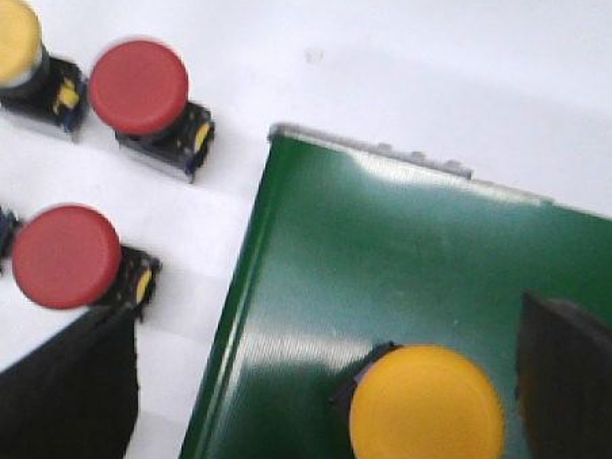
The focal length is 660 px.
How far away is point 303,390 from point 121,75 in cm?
13.7

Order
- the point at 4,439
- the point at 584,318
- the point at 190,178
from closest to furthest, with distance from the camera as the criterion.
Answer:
the point at 4,439, the point at 584,318, the point at 190,178

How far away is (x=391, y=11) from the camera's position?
343mm

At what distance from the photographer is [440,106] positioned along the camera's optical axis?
332 mm

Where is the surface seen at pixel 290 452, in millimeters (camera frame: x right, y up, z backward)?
(-5, -77, -235)

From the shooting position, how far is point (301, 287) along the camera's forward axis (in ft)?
0.807

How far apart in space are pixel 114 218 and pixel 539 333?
9.65 inches

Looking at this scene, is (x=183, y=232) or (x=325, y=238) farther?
(x=183, y=232)

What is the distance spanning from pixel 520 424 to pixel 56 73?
0.237 m

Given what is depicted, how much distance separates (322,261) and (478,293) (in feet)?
0.192

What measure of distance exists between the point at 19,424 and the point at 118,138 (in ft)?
0.736

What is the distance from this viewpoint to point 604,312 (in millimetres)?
243

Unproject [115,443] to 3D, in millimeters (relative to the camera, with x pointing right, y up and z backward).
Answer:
(-30, -34, -110)

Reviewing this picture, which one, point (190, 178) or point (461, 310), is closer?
point (461, 310)

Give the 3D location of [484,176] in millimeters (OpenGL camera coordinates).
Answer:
(88, 26, -324)

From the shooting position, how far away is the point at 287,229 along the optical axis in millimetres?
250

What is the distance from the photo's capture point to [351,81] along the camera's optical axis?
33.5cm

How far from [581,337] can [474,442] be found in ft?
0.264

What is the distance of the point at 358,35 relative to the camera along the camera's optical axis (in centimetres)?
34.0

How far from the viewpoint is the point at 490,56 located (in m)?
0.338

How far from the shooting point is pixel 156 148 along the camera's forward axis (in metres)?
0.287

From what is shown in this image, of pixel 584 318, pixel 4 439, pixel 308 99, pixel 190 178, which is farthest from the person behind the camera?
pixel 308 99
